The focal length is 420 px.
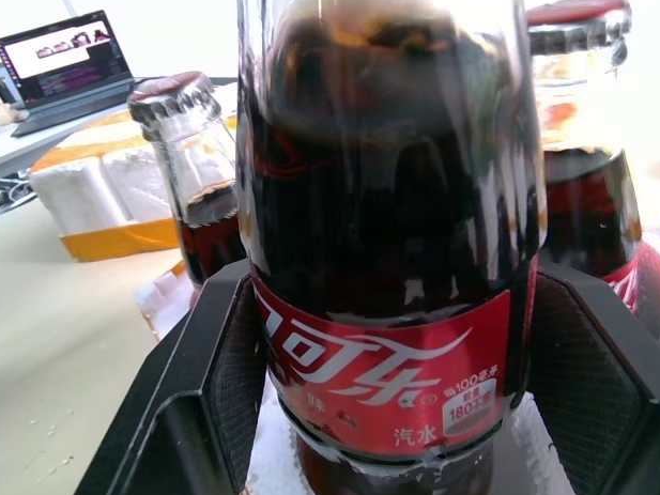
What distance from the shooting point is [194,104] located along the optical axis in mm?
135

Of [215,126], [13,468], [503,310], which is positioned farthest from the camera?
[13,468]

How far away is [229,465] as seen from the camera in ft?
0.21

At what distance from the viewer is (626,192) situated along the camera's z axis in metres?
0.11

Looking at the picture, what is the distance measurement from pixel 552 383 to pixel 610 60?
0.250 ft

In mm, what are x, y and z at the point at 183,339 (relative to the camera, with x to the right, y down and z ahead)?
(-22, 14, 63)

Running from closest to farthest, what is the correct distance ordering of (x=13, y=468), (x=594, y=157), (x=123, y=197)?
1. (x=594, y=157)
2. (x=13, y=468)
3. (x=123, y=197)

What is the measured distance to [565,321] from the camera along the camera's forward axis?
68mm

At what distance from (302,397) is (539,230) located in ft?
0.15

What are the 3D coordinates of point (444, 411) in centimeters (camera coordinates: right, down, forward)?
(1.8, 2.6, 6.6)

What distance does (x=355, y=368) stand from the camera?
0.205 feet

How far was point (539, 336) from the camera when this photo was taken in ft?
0.25

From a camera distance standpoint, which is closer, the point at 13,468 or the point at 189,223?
the point at 189,223

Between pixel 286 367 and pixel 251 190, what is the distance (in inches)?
1.18

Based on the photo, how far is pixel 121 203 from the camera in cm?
37.3

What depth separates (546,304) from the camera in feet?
0.24

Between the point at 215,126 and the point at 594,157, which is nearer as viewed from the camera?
the point at 594,157

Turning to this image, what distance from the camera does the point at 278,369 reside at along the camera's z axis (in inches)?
2.91

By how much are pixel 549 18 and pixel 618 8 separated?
0.01 metres

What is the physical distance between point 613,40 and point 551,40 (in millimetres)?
14

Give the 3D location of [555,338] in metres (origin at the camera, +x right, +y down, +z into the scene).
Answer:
(0.038, 0.015, 0.071)

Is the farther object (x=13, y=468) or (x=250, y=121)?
(x=13, y=468)

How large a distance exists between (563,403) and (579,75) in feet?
0.24
